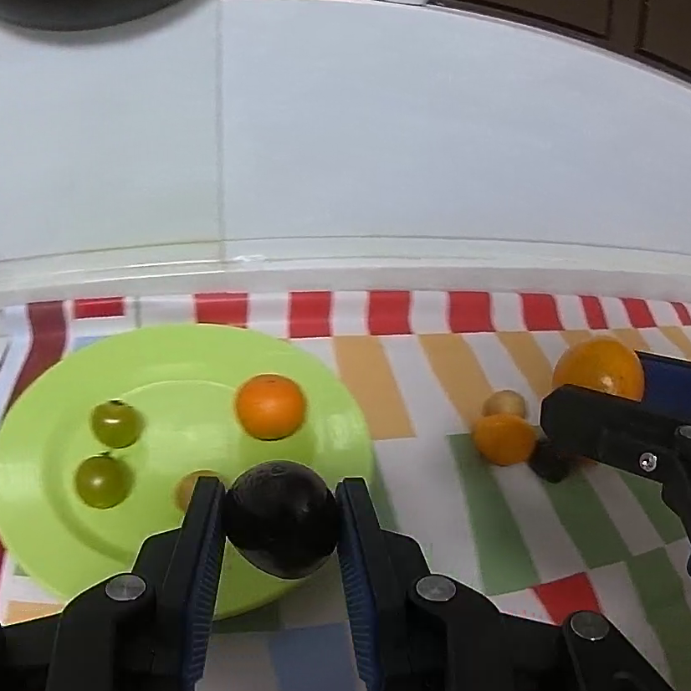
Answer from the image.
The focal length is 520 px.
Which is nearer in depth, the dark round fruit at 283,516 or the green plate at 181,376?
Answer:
the dark round fruit
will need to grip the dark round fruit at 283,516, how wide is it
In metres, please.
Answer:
~0.026 m
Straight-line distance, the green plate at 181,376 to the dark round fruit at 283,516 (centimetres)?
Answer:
~24.5 cm
